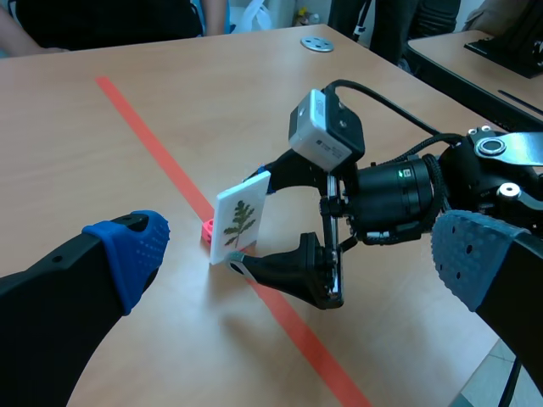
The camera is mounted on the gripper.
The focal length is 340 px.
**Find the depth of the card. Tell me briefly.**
The depth is 11.2 inches.

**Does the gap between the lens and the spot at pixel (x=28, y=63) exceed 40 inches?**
No.

